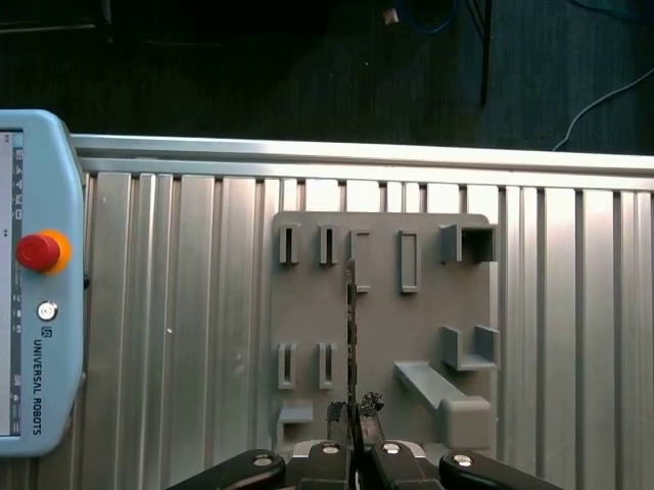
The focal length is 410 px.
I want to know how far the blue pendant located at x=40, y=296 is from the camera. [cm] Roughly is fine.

Estimated at 33 cm.

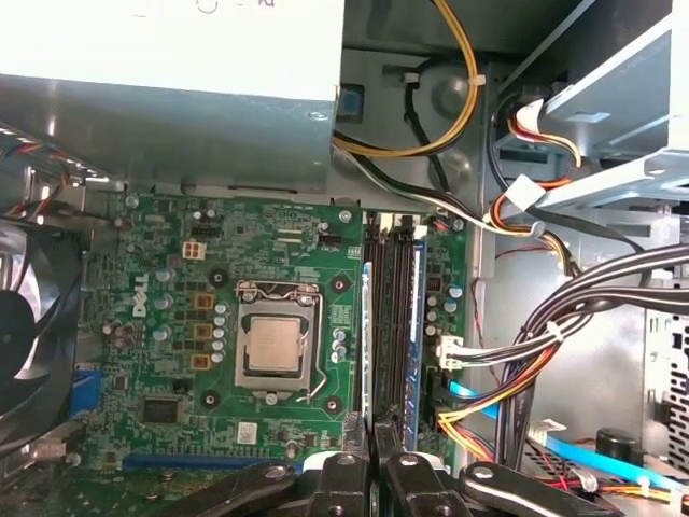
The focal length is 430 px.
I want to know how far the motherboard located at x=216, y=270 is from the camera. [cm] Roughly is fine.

Estimated at 27 cm.

